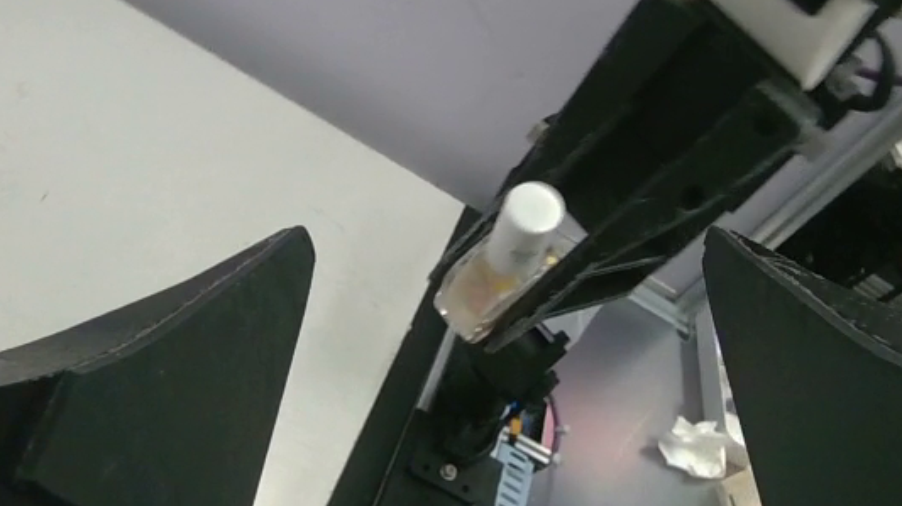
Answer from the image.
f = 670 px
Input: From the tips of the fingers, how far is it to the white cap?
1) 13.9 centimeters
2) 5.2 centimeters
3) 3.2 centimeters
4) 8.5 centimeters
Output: 3
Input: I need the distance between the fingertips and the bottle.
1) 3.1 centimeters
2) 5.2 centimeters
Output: 2
